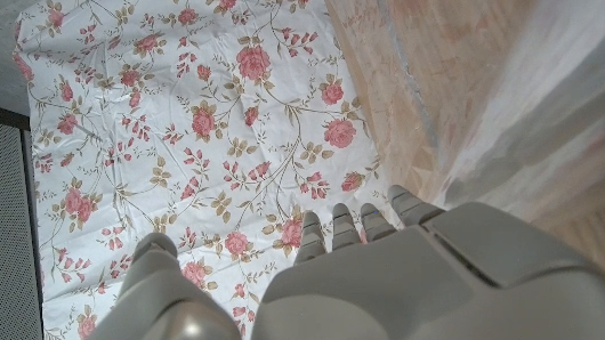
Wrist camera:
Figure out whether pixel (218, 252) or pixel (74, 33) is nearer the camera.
Pixel (218, 252)
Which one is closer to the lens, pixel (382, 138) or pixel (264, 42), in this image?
Pixel (382, 138)
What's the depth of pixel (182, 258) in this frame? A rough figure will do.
558 mm
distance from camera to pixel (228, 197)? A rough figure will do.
583 mm
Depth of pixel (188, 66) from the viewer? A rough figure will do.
670 mm
